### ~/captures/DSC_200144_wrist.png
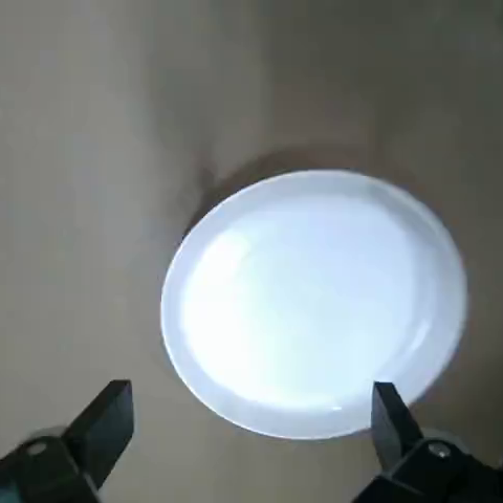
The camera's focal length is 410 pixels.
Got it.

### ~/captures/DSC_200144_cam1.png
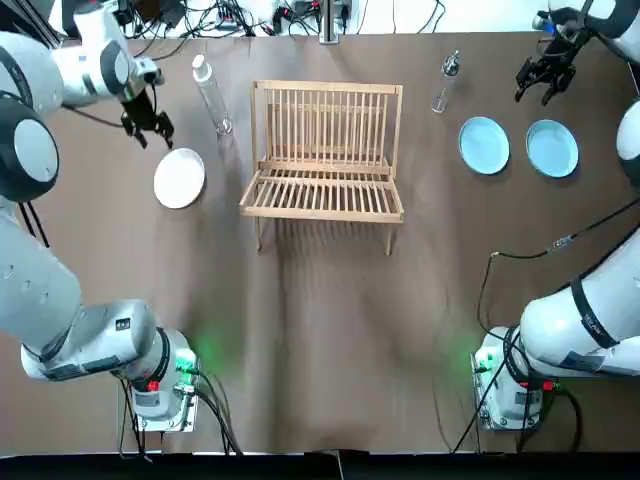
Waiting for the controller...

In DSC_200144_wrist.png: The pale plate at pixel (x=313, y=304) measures 0.19m across.
